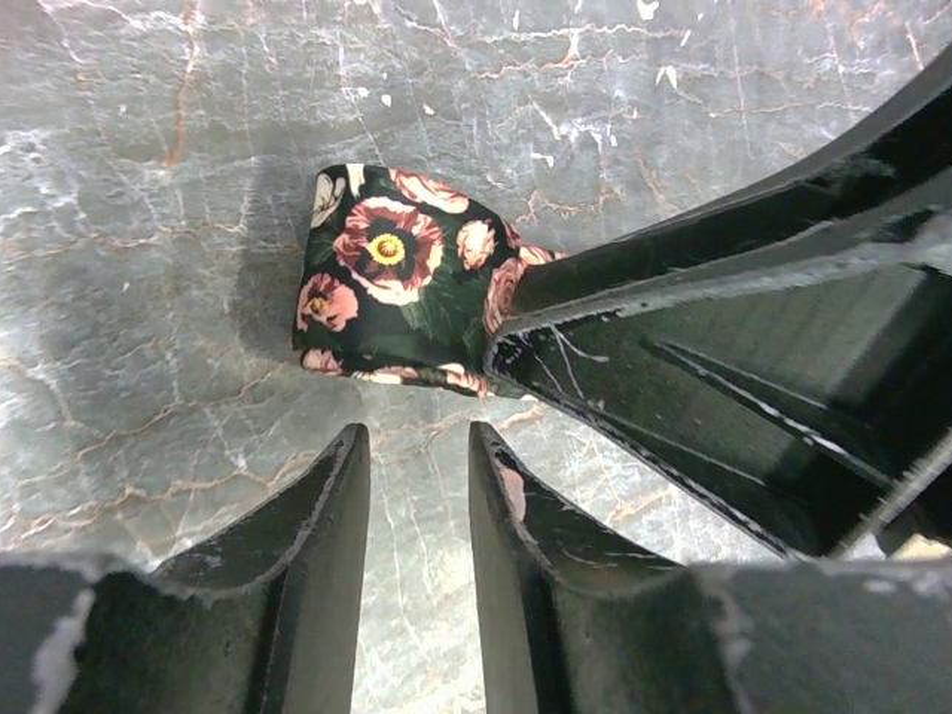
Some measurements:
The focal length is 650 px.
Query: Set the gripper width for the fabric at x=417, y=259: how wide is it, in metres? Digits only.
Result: 0.05
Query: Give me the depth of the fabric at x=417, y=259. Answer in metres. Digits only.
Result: 0.14
